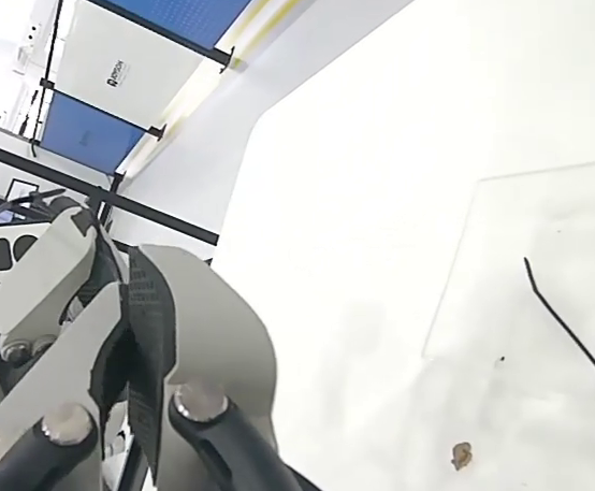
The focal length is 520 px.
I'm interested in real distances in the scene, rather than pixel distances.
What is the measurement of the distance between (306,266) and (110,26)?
8.414 ft

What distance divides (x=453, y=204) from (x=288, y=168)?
0.244 metres

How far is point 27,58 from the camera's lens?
14.669 ft

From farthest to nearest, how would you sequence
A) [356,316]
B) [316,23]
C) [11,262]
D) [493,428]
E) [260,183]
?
[316,23] → [260,183] → [356,316] → [493,428] → [11,262]

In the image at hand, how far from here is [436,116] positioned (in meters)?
0.405

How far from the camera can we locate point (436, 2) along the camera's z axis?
0.451 meters

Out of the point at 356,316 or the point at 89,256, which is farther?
the point at 356,316

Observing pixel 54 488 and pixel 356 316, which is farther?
pixel 356 316

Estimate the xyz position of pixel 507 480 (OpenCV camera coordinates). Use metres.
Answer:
(0.093, 0.109, 0.267)

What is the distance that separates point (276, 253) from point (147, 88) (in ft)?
9.127

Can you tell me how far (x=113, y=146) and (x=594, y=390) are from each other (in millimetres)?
3562

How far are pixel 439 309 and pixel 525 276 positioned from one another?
0.179ft

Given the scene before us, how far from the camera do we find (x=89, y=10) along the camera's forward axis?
246.1 centimetres

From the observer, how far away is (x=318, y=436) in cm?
38.6

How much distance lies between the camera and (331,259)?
0.453 meters

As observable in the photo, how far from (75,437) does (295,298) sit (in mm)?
407

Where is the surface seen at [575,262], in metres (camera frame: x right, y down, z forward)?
(0.126, 0.010, 0.283)

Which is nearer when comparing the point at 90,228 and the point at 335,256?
the point at 90,228

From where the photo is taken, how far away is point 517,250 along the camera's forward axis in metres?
0.311

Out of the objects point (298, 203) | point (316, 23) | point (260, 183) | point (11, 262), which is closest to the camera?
point (11, 262)

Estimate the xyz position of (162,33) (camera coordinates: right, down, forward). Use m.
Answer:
(-0.657, -1.027, 2.532)

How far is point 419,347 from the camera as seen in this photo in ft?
1.121

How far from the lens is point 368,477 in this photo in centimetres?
33.6
